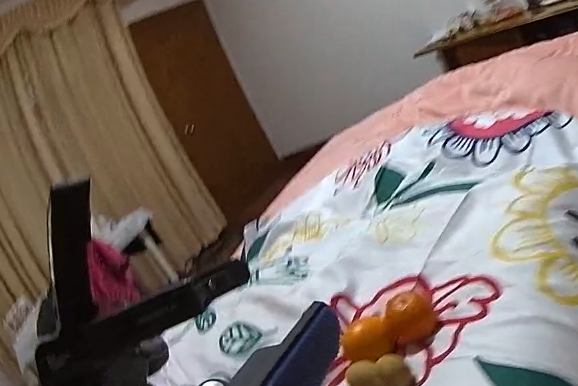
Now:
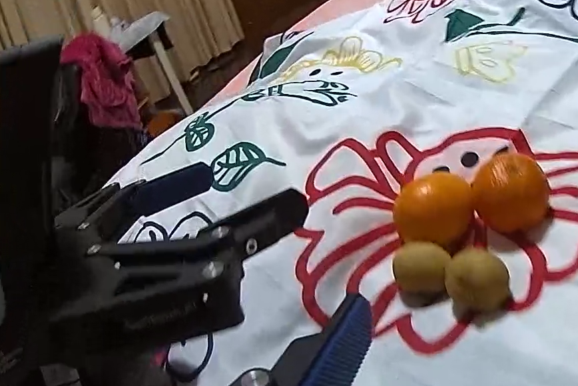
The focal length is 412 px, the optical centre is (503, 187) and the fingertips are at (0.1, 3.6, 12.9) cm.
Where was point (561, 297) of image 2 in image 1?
[438, 370]
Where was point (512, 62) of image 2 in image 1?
[415, 223]
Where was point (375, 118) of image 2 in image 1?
[328, 287]
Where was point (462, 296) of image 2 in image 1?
[383, 385]
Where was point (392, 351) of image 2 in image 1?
out of view
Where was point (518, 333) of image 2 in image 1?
out of view
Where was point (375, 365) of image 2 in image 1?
out of view
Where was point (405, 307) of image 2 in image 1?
out of view
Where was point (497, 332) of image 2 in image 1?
out of view
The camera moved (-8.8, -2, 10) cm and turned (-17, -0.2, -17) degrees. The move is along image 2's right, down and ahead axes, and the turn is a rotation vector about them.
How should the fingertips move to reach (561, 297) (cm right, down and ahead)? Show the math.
Same point in image 1: (438, 370)
Lens distortion: too large to triangulate
Depth ≈ 17.0 cm
Right of the camera ≈ 2.5 cm
Down from the camera ≈ 4.7 cm
Offset = (right, down, depth) − fingertips = (2.5, 4.7, 17.0) − (0.1, 3.6, 12.9) = (2.4, 1.1, 4.1) cm
Would closing now pinch that exact spot? no
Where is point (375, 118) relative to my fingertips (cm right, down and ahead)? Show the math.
Same point in image 1: (328, 287)
Lens distortion: too large to triangulate
Depth ≈ 28.4 cm
Right of the camera ≈ -9.2 cm
Down from the camera ≈ -5.0 cm
Offset = (right, down, depth) − fingertips = (-9.2, -5.0, 28.4) − (0.1, 3.6, 12.9) = (-9.3, -8.6, 15.5) cm
Would closing now pinch that exact spot? no
